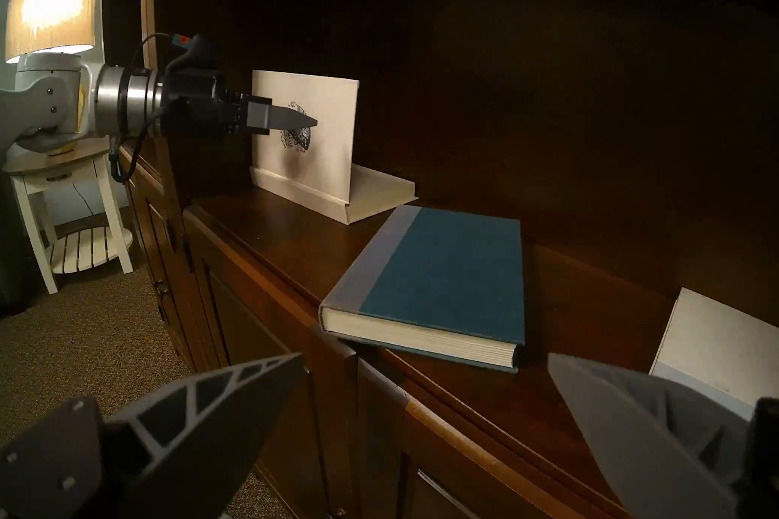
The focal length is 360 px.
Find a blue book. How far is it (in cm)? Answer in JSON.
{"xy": [444, 277], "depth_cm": 33.4}
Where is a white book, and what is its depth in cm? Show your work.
Pixel: (327, 111)
Edges: (332, 219), (333, 77)
Span in pixels = √((333 - 332)² + (219 - 77)²) = 142 px
True span ≈ 18.3 cm
Distance = focal length · true span / span in pixels = 360 · 18.3 / 142 = 46.4 cm
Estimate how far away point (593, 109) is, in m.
0.39
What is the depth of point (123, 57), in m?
0.75
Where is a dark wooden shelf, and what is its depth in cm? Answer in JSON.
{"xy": [290, 244], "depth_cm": 43.1}
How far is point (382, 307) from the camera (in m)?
0.29
